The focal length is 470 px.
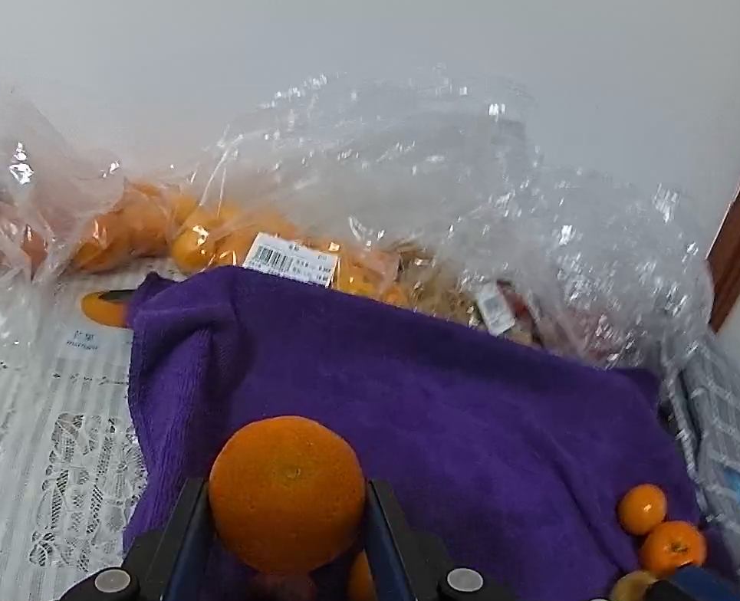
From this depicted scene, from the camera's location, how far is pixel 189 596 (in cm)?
7.2

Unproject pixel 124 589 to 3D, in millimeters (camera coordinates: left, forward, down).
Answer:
(41, 62, 49)

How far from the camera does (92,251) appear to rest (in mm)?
247

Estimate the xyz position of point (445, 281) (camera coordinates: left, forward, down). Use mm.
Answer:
(-56, 346, -14)

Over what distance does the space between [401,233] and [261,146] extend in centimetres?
12.3

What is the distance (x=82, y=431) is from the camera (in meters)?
0.167

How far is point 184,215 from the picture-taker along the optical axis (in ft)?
0.988

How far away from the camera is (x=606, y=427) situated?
0.319 meters

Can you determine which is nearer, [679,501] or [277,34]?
[679,501]

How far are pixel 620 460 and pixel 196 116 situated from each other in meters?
0.410

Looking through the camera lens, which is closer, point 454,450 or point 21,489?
point 21,489

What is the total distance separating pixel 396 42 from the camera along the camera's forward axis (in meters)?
0.351

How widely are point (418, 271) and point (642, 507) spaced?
0.742ft

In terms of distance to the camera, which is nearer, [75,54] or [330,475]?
[330,475]

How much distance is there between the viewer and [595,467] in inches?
11.02

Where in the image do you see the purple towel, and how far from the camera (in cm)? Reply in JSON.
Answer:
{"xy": [448, 422], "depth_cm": 26.1}

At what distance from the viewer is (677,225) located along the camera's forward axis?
1.031ft

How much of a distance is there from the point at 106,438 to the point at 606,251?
1.302 ft
